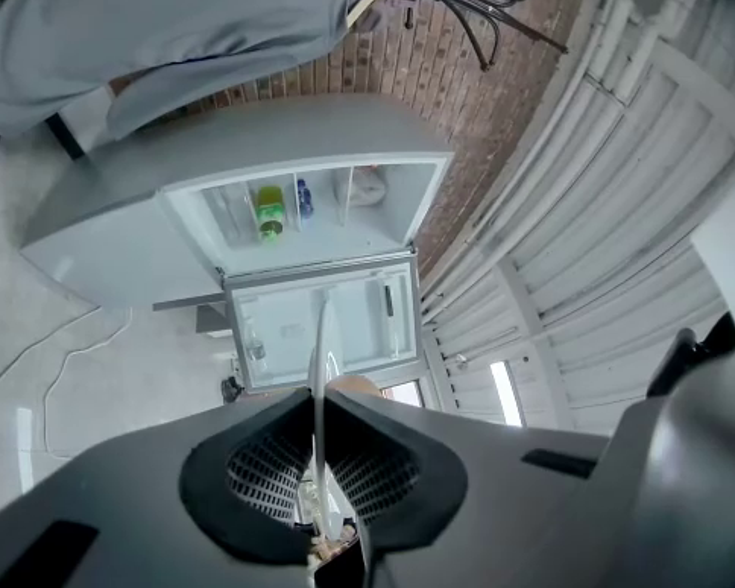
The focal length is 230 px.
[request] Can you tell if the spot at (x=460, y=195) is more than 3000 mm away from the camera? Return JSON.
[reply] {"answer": false}
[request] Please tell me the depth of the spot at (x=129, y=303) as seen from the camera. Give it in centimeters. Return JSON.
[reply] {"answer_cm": 62.8}
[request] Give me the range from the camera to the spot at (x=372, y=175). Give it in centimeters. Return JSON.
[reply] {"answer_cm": 94.5}
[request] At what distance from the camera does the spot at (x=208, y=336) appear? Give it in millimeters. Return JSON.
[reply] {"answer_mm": 1837}
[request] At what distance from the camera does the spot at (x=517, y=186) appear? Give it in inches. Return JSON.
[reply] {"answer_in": 54.4}
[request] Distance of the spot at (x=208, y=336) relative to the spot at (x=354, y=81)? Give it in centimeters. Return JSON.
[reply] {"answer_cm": 225.3}
